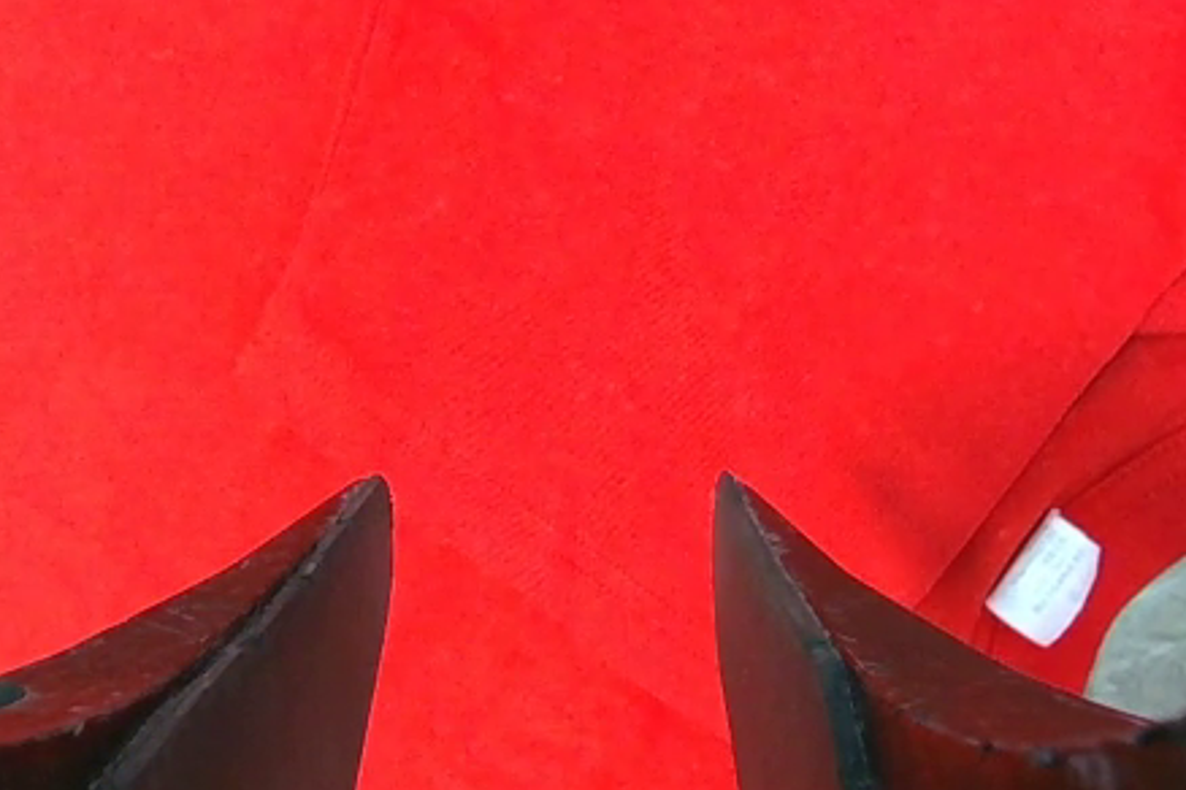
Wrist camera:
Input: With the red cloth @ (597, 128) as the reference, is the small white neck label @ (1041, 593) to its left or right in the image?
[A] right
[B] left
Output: [A] right
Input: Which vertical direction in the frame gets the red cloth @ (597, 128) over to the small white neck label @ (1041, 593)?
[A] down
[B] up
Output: [A] down
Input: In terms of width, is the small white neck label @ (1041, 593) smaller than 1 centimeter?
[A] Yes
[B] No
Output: [B] No
